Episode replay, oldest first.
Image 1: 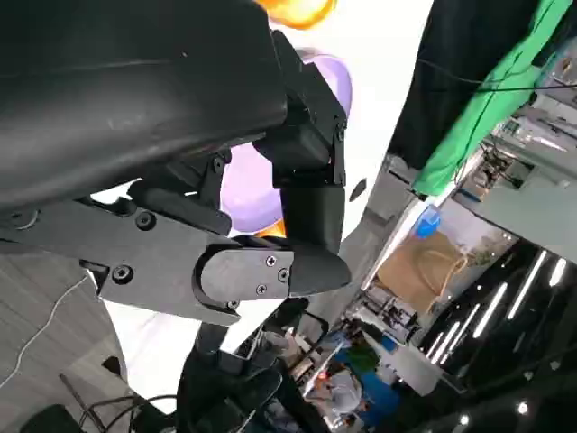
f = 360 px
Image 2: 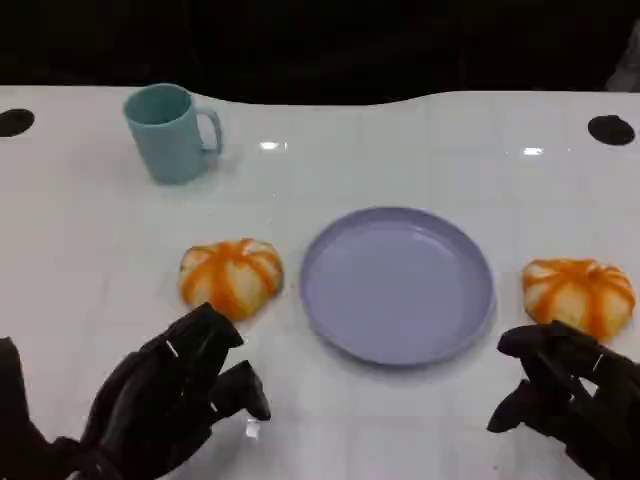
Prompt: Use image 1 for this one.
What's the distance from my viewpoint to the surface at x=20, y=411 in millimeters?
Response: 1394

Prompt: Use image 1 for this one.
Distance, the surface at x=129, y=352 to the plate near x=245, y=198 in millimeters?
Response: 212

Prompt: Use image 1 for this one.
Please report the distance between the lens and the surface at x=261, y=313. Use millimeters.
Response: 712

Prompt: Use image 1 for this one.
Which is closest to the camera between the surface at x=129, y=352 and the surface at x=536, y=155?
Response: surface at x=129, y=352

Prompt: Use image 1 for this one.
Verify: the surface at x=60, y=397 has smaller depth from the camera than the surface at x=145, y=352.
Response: no

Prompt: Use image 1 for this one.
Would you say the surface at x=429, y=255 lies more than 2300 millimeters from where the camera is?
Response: no

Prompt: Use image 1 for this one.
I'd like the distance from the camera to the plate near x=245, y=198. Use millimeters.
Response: 394

